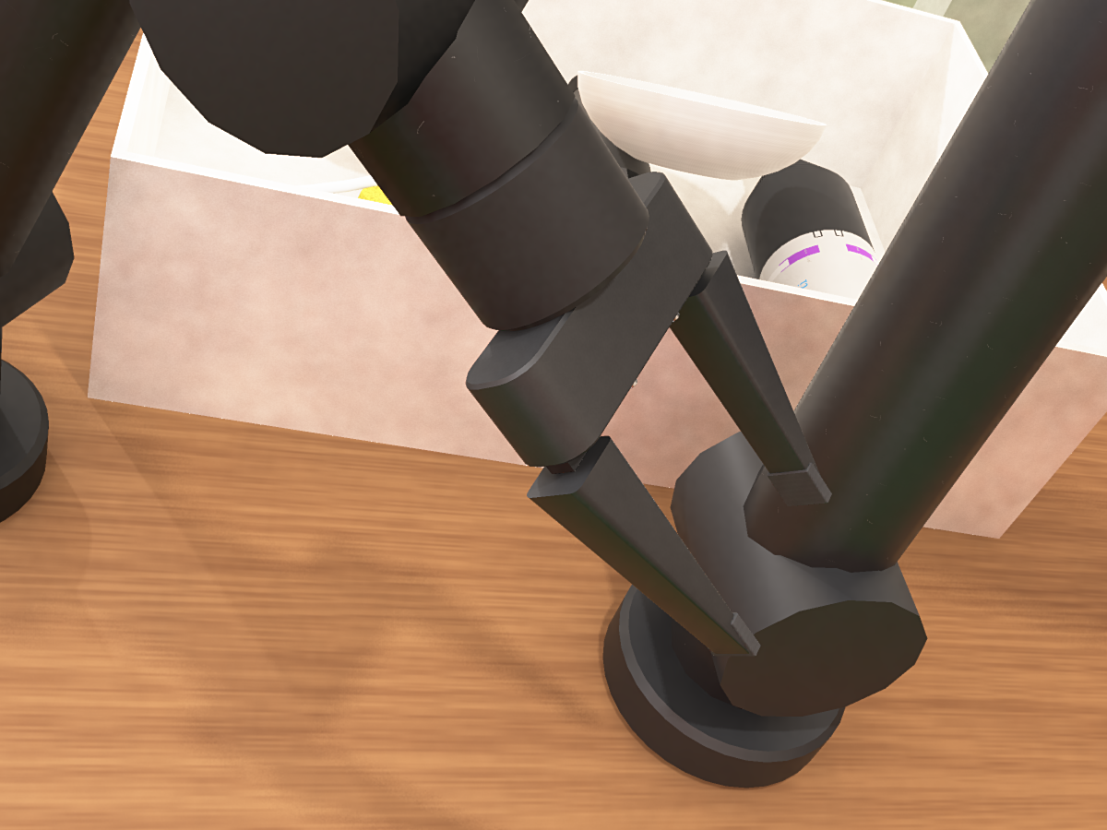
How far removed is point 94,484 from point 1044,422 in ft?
1.861

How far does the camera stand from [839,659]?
654 millimetres

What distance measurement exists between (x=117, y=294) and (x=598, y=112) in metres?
0.335

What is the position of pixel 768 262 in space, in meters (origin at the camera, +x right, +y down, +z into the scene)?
(0.156, -0.111, 0.975)

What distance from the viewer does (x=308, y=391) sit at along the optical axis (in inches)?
30.53

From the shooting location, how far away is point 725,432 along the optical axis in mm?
826

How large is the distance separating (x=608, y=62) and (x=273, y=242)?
47.2cm

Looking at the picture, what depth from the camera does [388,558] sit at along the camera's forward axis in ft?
2.469

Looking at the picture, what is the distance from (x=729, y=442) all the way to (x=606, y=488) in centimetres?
27.5

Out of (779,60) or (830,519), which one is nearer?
(830,519)

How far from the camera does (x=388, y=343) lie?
75.3 cm

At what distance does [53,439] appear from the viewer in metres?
0.739

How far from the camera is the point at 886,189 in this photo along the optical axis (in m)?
1.146

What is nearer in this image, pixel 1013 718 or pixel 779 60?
pixel 1013 718

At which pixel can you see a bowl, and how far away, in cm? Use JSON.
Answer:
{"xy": [695, 128], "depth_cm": 83.7}

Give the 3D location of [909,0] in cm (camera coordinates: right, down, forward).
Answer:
(94.2, -109.9, 357.0)

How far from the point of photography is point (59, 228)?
624 mm

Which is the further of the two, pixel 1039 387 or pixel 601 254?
pixel 1039 387
